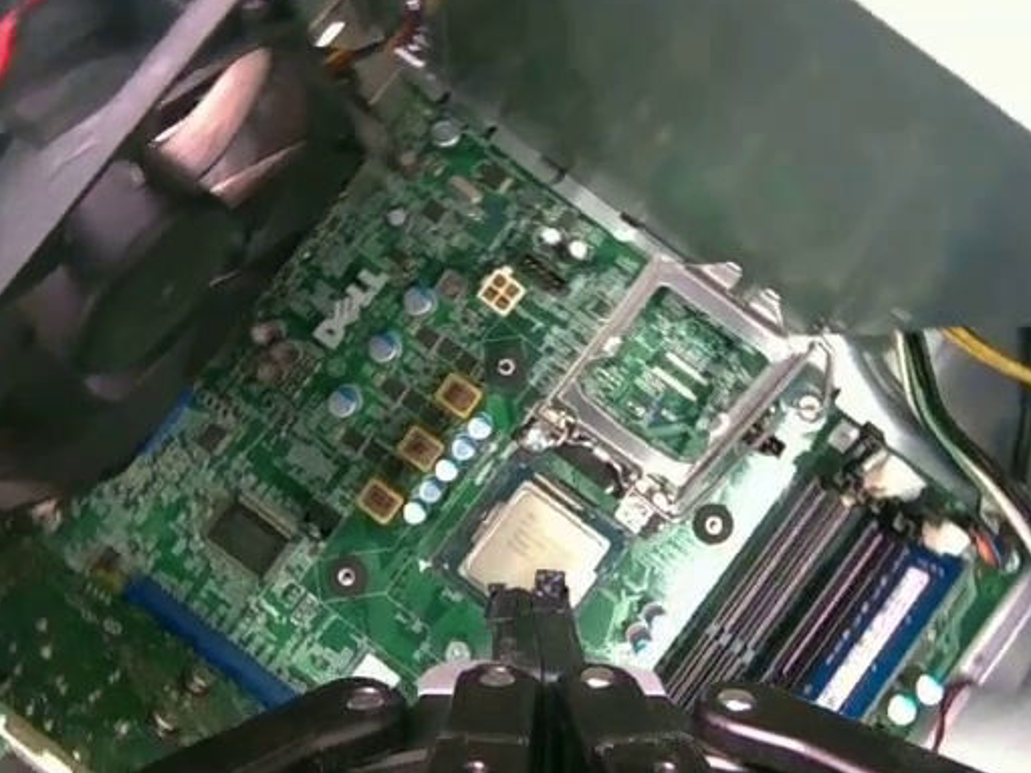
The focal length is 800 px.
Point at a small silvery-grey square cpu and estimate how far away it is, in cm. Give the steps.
Location: (535, 543)
Edge pixels: (491, 514), (580, 597)
Size in pixels = sqrt((580 - 491)^2 + (597 - 514)^2) = 122 px
Actual size: about 3.4 cm
Depth = focal length * actual size / size in pixels = 800 * 3.4 / 122 = 22.3 cm
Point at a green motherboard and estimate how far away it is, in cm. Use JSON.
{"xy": [325, 418], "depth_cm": 23.2}
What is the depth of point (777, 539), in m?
0.23
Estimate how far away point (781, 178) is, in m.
0.15
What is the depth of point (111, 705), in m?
0.17
